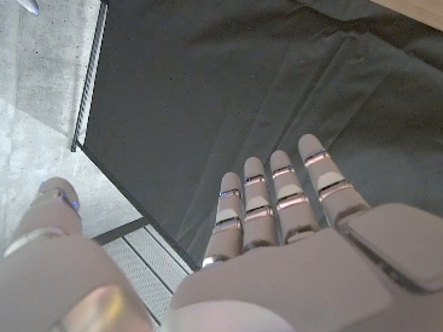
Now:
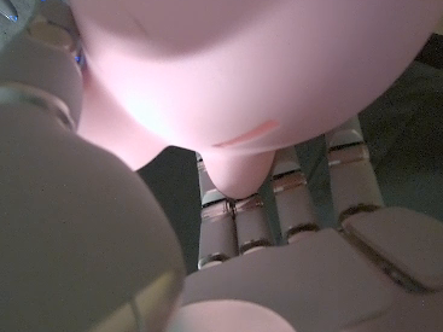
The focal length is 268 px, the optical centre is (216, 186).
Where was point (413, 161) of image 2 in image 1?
[366, 136]
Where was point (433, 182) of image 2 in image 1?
[381, 157]
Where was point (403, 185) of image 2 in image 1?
[356, 158]
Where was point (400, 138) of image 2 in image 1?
[357, 114]
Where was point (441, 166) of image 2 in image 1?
[388, 142]
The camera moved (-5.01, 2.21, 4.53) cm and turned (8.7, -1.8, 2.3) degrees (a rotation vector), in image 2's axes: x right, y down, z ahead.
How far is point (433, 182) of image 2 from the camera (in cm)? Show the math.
Match in image 1: (381, 157)
Lens distortion: small
Without the rotation = (381, 157) rotated by (-8.7, 1.8, -2.3) degrees = (391, 191)
Shift in x = 391 - 433 = -42 px
Pixels from centre = 391 - 216 = 175 px
Depth = (focal length * move right - pixels from centre * move ahead) / shift = (268 * (-5.01) - 175 * 4.53) / (-42) = (-1342.68 - 792.75) / (-42) = -2135.43 / (-42) = 50.8 cm
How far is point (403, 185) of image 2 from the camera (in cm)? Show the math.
Match in image 1: (356, 158)
Lens distortion: small
Without the rotation = (356, 158) rotated by (-8.7, 1.8, -2.3) degrees = (366, 193)
Shift in x = 366 - 403 = -37 px
Pixels from centre = 366 - 216 = 150 px
Depth = (focal length * move right - pixels from centre * move ahead) / shift = (268 * (-5.01) - 150 * 4.53) / (-37) = (-1342.68 - 679.5) / (-37) = -2022.18 / (-37) = 54.7 cm
